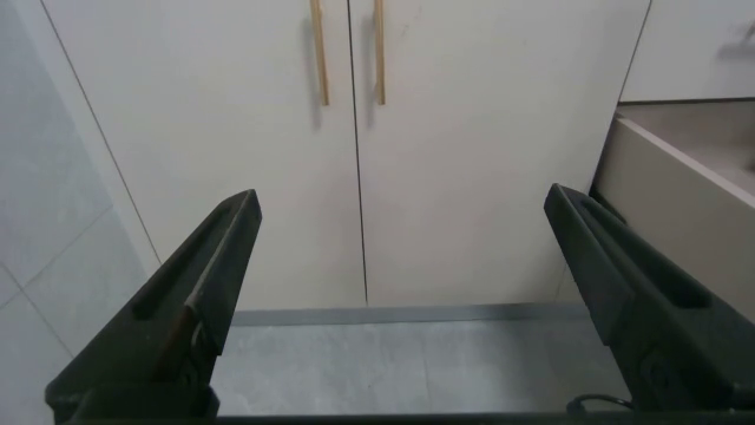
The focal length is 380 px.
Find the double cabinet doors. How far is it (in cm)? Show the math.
Pixel: (472, 142)
Opposite edges: (112, 154), (598, 154)
Size in the image = 598 - 112 = 486 px
Actual size ≈ 78.9 cm
Distance = focal length × actual size / size in the image = 380 × 78.9 / 486 = 61.7 cm
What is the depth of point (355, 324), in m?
0.920
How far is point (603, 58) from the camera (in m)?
0.536
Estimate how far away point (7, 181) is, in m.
0.471
